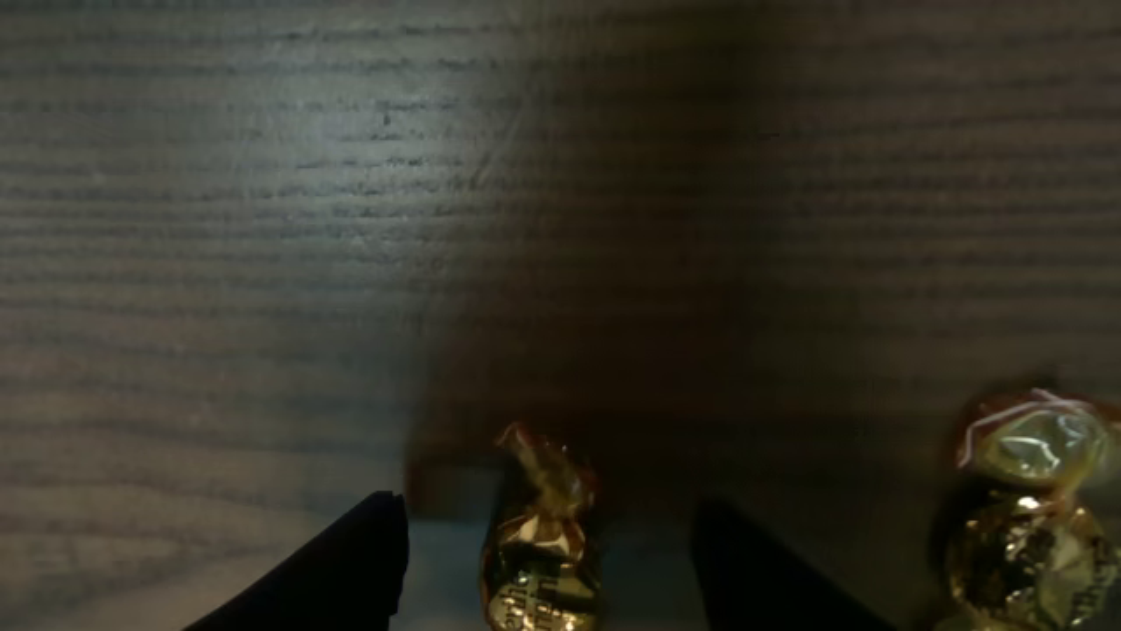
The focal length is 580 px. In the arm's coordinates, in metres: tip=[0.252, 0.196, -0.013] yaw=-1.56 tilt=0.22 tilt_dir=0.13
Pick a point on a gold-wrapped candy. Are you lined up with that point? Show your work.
Gold-wrapped candy: pixel (538, 549)
Spot straight below the gripper: (559, 497)
Error right in the image ≈ -0.003 m
Error up in the image ≈ -0.005 m
Image right, in the arm's axes = (cos(yaw), sin(yaw)) = (cos(-1.56), sin(-1.56)) = (0.011, -1.000)
Image up, in the arm's axes = (-sin(yaw), cos(yaw)) = (1.000, 0.011)
Move = error right × image right + error up × image up = -0.003 × (0.011, -1.000) + (-0.005) × (1.000, 0.011) = (-0.005, 0.003) m
Goal = tip + move = (0.252, 0.196) + (-0.005, 0.003) = (0.247, 0.199) m
Distance to move = √((-0.005)² + 0.003²) = 0.006 m
Lined up (within 0.02 m)? 0.006 < 0.02, so yes
